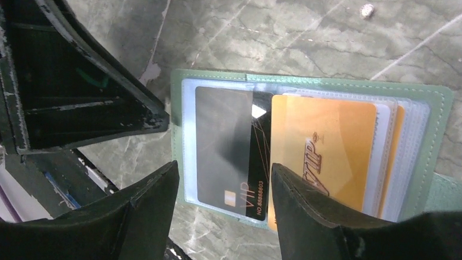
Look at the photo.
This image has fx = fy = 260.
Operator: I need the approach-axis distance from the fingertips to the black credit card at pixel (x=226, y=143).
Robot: approximately 1.2 inches
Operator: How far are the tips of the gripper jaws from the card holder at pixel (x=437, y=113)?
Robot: approximately 4.3 inches
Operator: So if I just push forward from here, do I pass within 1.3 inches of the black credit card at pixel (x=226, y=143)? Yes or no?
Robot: yes
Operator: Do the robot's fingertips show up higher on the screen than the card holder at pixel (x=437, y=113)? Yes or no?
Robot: no
